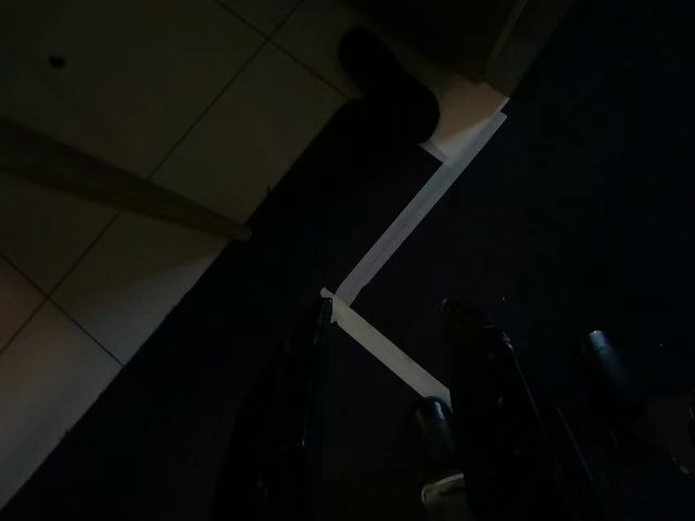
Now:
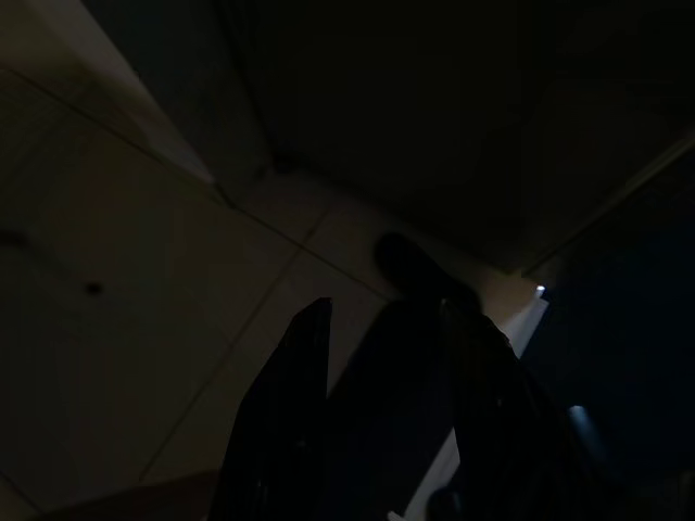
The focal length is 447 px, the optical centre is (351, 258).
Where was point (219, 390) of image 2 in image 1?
[176, 170]
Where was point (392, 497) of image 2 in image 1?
[327, 275]
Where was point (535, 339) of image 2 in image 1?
[486, 148]
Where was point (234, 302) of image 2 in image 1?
[195, 88]
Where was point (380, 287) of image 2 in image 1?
[343, 85]
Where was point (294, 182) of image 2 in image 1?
out of view
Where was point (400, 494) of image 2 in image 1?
[334, 273]
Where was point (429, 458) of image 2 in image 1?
[366, 245]
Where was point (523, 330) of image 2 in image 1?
[476, 139]
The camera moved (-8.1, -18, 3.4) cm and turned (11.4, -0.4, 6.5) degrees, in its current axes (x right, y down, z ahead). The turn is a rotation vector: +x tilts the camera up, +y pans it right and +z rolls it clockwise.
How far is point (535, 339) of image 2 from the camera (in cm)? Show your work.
Match in image 1: (486, 148)
Lens distortion: small
With the camera's turn undone = (486, 148) rotated by (-11.4, 0.4, -6.5) degrees = (477, 225)
Disparity in y = 225 - 339 = -114 px
Pixels from centre = 225 - 258 = -33 px
Depth = (focal length * move down - pixels from centre * move ahead) / disparity = (447 * (-18) - (-33) * 3.4) / (-114) = (-8046 - (-112.2)) / (-114) = -7933.8 / (-114) = 69.6 cm
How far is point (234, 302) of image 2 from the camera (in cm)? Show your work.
Match in image 1: (195, 88)
Lens distortion: small
With the camera's turn undone = (195, 88) rotated by (-11.4, 0.4, -6.5) degrees = (194, 201)
Disparity in y = 201 - 302 = -101 px
Pixels from centre = 201 - 258 = -57 px
Depth = (focal length * move down - pixels from centre * move ahead) / disparity = (447 * (-18) - (-57) * 3.4) / (-101) = (-8046 - (-193.8)) / (-101) = -7852.2 / (-101) = 77.7 cm
